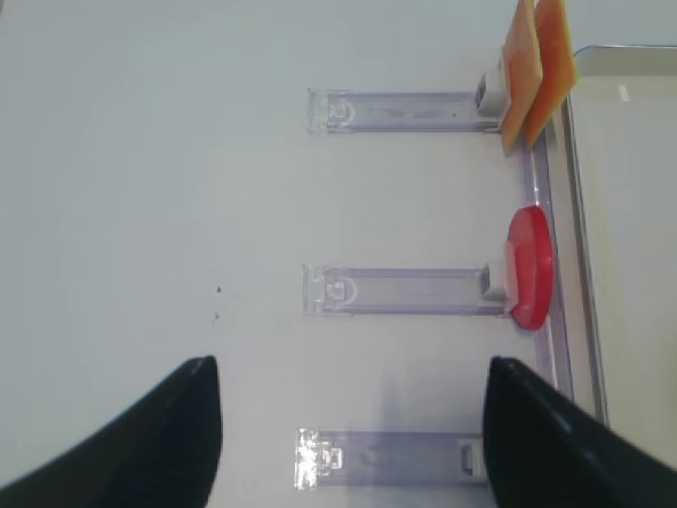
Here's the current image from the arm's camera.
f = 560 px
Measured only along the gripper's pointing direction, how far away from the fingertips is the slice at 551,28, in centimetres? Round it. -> Around 31 centimetres.
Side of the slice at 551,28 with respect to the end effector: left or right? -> Right.
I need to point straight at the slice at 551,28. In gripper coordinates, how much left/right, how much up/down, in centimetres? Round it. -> Right: 14 centimetres and up: 7 centimetres.
